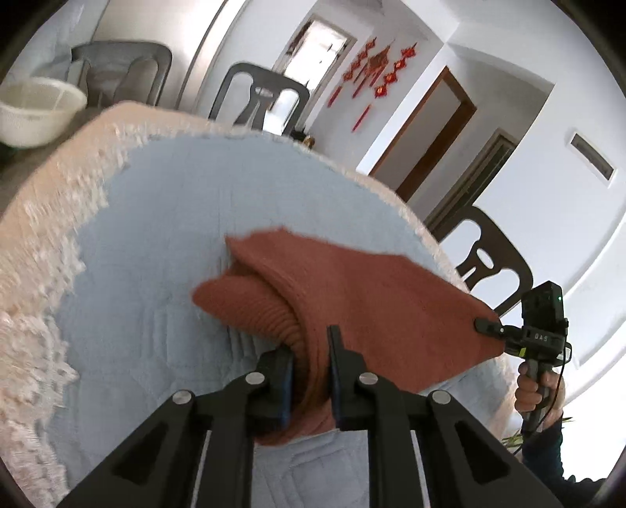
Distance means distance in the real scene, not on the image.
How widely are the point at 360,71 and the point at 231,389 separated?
3504 mm

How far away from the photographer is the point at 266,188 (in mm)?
324

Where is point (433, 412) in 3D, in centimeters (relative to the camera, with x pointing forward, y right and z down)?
(6.1, 4.1, 4.7)

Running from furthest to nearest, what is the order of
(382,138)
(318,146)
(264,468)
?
(318,146) → (382,138) → (264,468)

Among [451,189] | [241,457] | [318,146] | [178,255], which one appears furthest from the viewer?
[318,146]

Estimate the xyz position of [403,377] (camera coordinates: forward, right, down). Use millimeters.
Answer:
(170, 75, 87)

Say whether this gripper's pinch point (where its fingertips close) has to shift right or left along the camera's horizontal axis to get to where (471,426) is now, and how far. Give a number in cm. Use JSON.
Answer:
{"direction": "right", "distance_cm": 5.1}

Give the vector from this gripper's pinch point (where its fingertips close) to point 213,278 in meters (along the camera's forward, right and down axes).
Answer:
(0.055, -0.078, -0.027)

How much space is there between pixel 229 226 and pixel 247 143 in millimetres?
267

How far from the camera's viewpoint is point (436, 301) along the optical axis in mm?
259

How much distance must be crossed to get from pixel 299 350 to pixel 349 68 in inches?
147.98

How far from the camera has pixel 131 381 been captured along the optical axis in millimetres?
102

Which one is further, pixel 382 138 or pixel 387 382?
pixel 382 138

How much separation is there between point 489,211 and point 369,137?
4.991ft

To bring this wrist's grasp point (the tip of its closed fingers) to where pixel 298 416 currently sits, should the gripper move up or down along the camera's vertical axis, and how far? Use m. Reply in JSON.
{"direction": "down", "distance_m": 0.027}

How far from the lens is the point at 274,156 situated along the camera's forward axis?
0.426 m

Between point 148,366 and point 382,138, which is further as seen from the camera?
point 382,138

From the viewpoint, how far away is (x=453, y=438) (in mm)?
48

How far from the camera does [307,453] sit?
124 mm

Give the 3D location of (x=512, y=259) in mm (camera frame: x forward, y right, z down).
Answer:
(587, 669, -30)

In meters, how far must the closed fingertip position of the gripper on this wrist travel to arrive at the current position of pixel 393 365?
0.089

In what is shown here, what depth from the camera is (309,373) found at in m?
0.093

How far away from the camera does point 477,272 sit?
676 millimetres

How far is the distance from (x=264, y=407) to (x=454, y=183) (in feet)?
10.659

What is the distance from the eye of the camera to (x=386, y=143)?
2.206 metres

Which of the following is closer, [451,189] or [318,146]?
[451,189]

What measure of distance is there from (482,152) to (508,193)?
1.538 m
